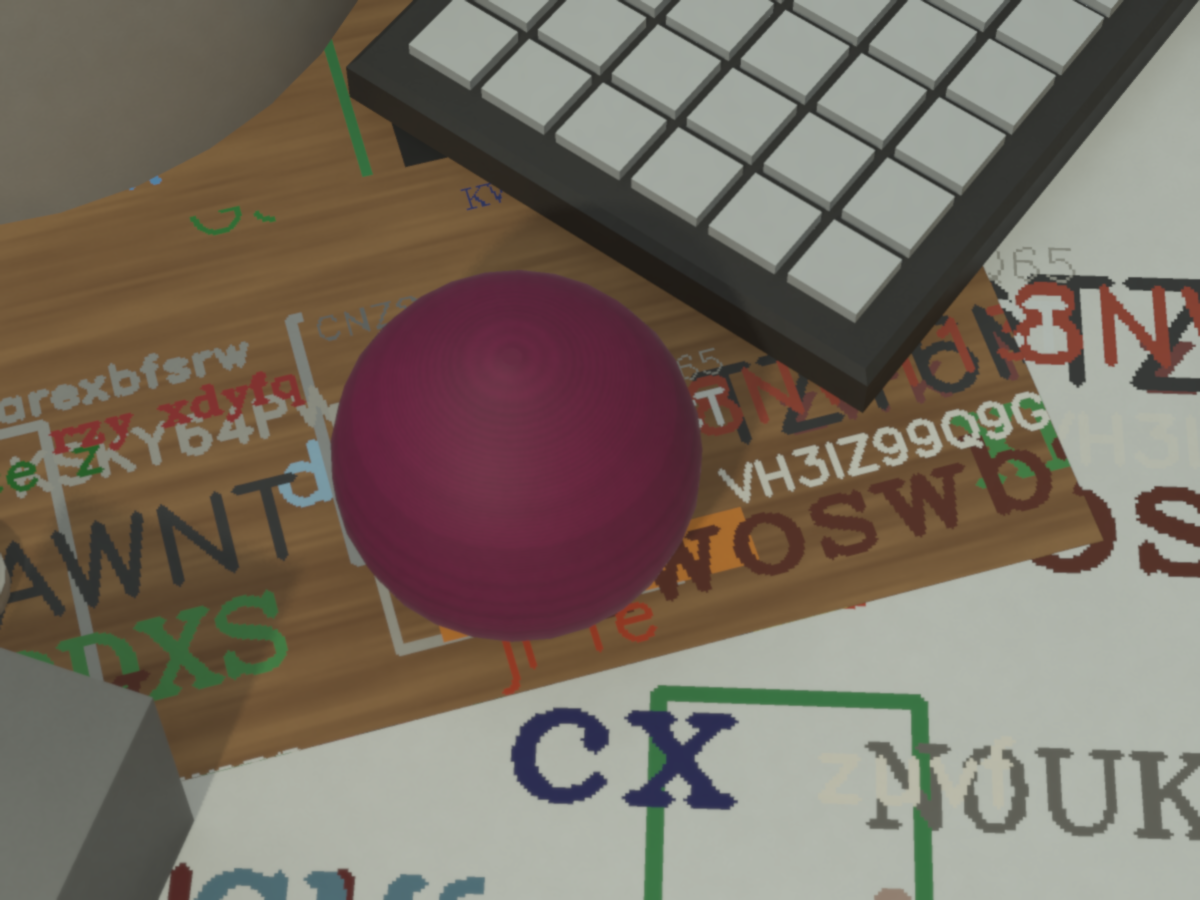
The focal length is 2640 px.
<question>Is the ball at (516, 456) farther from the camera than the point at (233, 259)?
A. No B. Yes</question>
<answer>A</answer>
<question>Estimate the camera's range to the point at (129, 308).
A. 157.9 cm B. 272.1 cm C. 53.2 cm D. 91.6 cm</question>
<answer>C</answer>
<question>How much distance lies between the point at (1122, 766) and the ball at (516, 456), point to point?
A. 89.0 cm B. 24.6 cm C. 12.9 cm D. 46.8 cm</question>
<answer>C</answer>
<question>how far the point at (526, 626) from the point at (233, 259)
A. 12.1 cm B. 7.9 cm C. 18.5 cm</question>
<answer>A</answer>
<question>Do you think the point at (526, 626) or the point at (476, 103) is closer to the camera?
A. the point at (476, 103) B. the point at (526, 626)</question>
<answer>B</answer>
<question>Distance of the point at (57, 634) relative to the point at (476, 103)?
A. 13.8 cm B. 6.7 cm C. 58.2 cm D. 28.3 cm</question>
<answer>A</answer>
